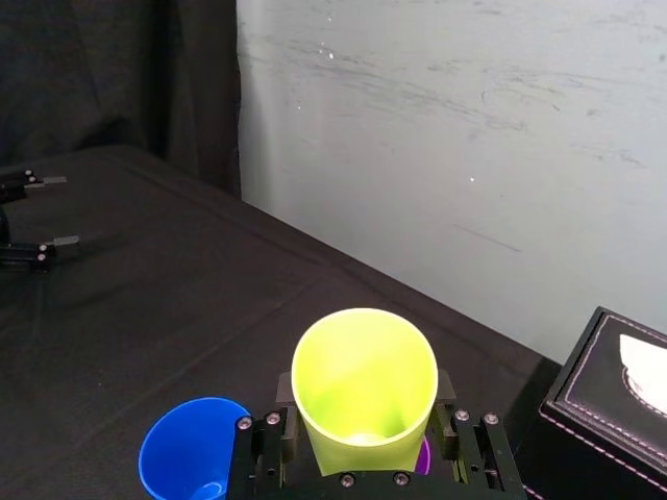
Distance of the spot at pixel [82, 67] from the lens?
I'd say 27.5 in.
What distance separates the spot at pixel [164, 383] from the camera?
The spot at pixel [164, 383] sits about 14.0 in away.
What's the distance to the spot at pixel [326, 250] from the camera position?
Maybe 21.1 in.
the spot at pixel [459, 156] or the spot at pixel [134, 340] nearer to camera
The spot at pixel [134, 340], I think.
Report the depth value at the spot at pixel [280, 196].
Maybe 39.4 in.
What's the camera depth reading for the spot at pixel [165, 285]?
Looks like 18.2 in.
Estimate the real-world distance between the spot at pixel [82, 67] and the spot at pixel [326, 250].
~21.8 in
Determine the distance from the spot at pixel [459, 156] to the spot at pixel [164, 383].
Around 20.9 in.
